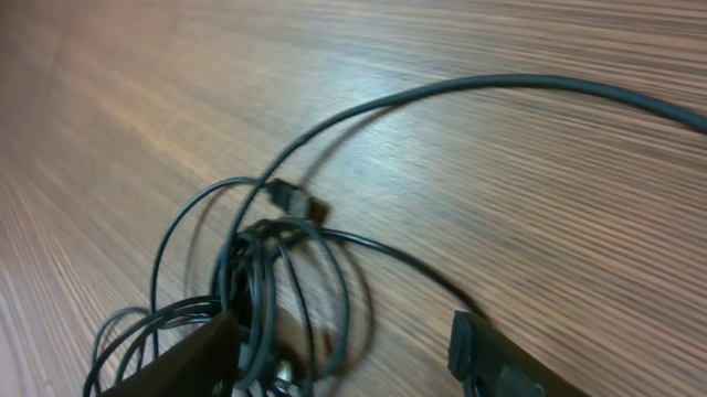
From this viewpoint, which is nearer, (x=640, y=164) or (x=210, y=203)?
(x=640, y=164)

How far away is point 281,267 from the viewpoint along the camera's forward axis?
0.18m

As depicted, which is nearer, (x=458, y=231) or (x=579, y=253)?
(x=579, y=253)

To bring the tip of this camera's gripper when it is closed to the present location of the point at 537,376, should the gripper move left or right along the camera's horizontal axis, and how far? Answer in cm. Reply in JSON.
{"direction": "right", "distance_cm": 3.2}

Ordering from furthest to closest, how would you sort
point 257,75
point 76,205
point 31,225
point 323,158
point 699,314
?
point 31,225
point 76,205
point 257,75
point 323,158
point 699,314

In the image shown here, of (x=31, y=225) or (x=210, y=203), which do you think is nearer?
(x=210, y=203)

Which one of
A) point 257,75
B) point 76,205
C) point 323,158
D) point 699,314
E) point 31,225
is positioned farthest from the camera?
point 31,225

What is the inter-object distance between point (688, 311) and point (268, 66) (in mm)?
218

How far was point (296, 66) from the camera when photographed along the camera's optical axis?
0.671 ft

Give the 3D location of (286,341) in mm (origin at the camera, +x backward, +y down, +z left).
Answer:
(-176, 71, 31)

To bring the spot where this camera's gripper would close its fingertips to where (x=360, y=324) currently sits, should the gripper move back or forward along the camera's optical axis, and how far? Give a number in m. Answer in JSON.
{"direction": "forward", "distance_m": 0.063}

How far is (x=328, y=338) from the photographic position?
0.541 ft

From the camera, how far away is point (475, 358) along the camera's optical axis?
0.265 ft

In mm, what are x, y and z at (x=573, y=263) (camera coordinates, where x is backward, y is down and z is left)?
(-123, 23, -77)

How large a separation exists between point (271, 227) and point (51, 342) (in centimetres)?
24.8

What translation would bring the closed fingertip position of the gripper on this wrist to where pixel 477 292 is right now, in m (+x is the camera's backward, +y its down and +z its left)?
(-0.042, 0.002, -0.049)

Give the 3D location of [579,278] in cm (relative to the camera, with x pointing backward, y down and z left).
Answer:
(-12.1, 2.8, -7.8)

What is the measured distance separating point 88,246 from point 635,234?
34.8 cm

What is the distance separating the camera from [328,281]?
17.0 cm

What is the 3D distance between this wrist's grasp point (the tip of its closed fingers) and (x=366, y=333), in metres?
0.07

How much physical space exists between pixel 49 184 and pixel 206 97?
0.23m

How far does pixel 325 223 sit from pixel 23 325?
330mm

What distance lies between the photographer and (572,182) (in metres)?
0.13

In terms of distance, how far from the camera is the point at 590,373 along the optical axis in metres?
0.12

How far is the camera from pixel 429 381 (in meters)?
0.14

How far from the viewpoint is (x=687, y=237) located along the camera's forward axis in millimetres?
109

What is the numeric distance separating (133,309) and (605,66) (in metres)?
0.29
